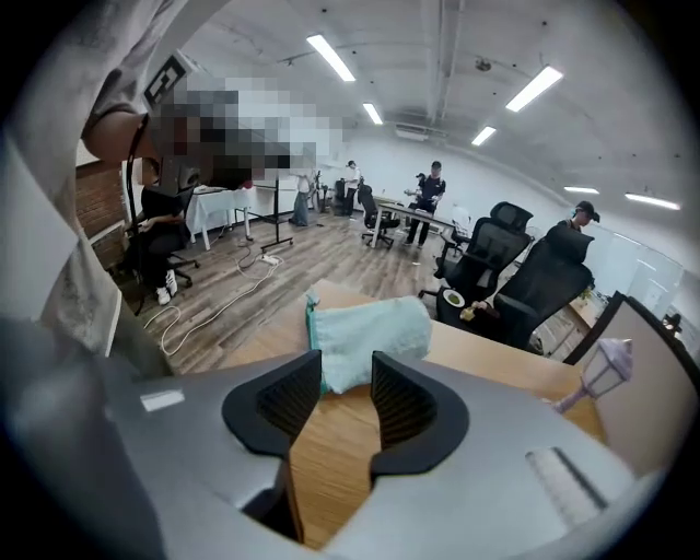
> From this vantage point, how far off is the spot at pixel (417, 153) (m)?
4.273 m
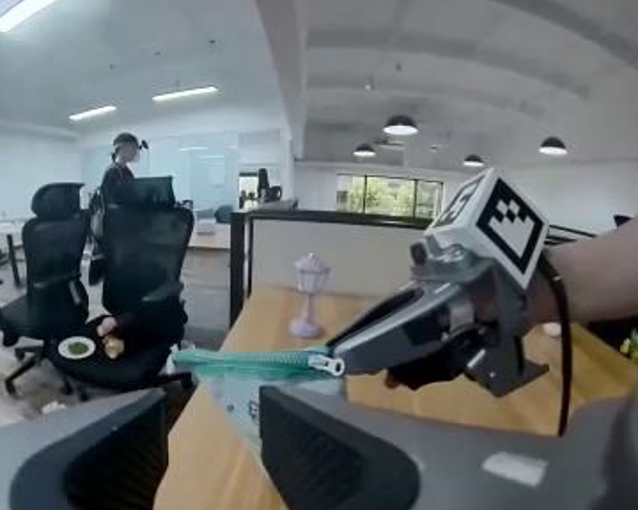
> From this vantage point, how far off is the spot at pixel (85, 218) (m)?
1.067 m
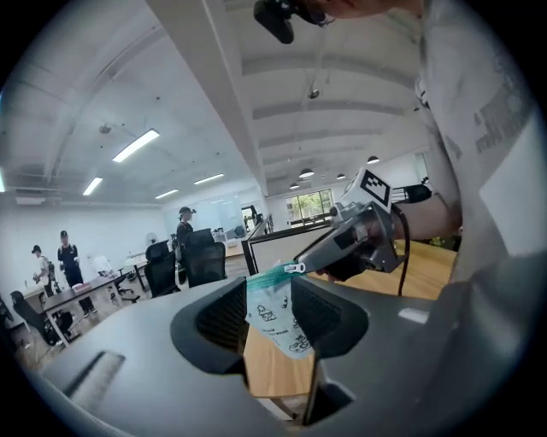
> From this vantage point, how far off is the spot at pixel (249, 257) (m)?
1.105 m
